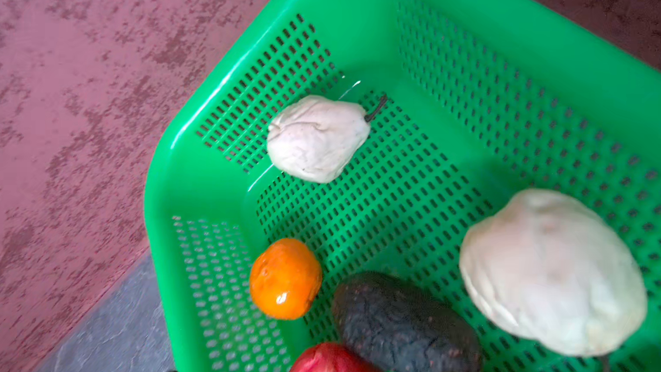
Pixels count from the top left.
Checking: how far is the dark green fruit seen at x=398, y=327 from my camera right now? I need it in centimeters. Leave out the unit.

16.7

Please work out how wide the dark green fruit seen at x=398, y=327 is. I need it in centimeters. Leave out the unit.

4.8

